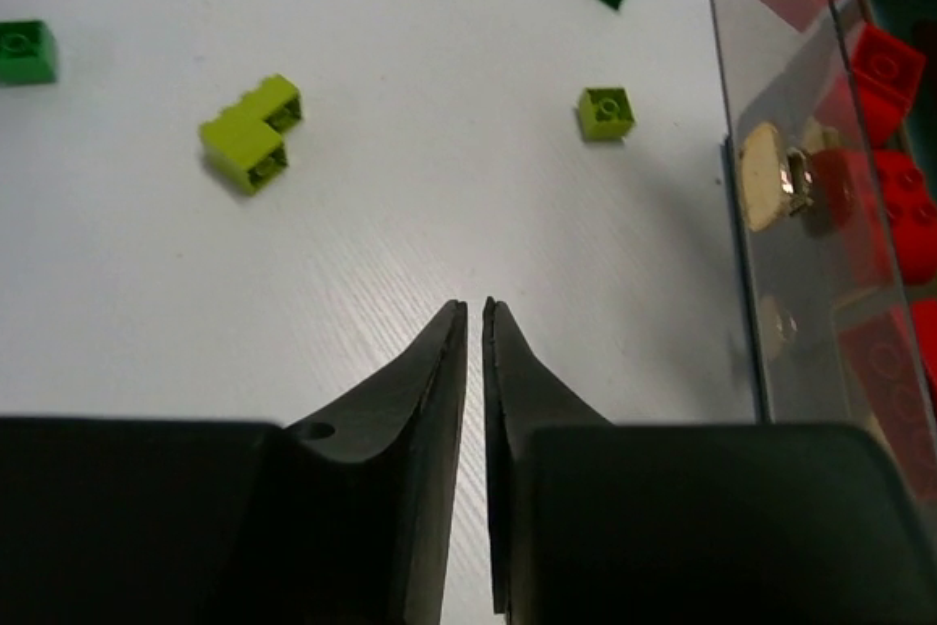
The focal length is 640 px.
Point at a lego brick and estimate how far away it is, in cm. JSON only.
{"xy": [245, 148], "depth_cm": 37.0}
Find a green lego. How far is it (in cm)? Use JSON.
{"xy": [21, 46], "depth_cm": 38.0}
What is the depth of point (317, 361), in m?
0.358
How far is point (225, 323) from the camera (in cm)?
35.7
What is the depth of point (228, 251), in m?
0.374
